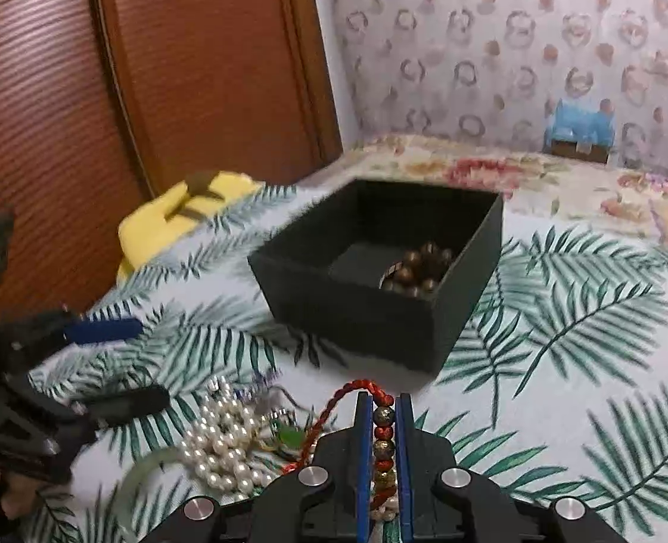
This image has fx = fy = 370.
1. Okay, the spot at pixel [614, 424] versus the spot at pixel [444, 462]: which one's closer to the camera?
spot at pixel [444, 462]
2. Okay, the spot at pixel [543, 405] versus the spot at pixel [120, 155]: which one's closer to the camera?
spot at pixel [543, 405]
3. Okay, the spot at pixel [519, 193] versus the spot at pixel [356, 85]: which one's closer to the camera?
spot at pixel [519, 193]
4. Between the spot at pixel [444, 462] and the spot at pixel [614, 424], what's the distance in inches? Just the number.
5.0
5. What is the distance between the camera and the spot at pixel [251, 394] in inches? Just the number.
7.8
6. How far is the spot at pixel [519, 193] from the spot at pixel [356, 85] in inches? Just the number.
63.0
